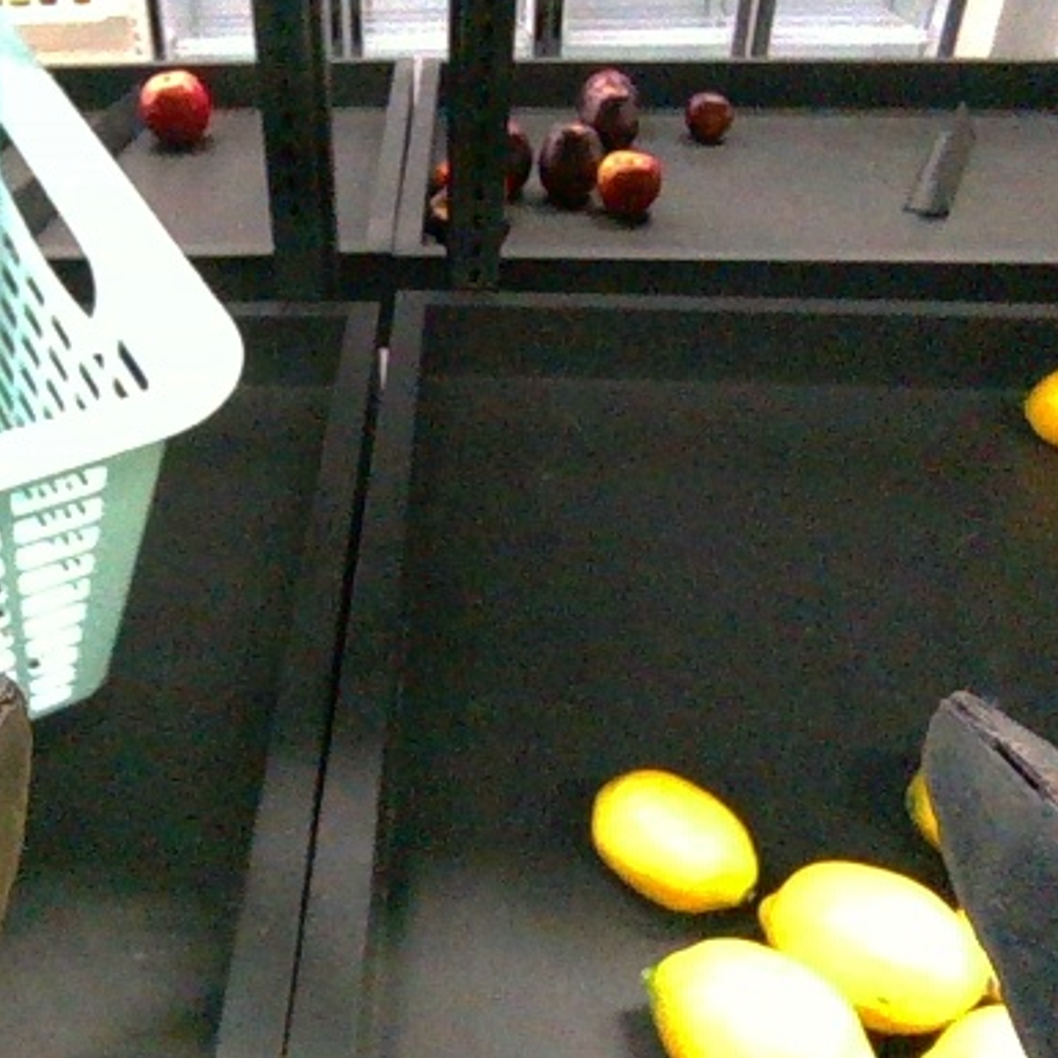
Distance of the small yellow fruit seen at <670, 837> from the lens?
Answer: 51.5cm
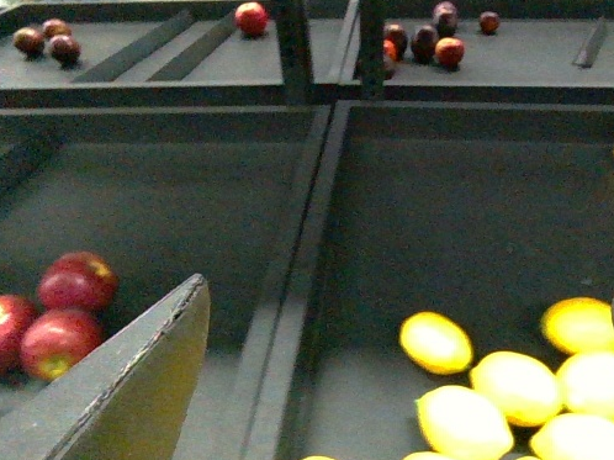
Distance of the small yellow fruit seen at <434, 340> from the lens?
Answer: 51.2cm
